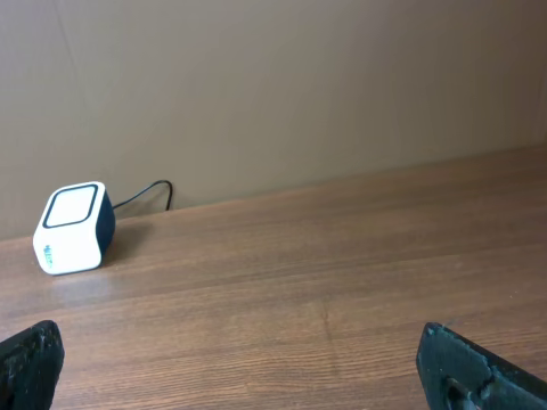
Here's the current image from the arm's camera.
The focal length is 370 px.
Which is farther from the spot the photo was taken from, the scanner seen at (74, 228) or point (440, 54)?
point (440, 54)

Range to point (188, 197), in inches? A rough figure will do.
25 inches

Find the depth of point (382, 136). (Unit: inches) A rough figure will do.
25 inches

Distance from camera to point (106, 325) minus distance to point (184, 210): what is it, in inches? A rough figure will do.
-9 inches

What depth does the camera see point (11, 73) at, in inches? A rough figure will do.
20 inches

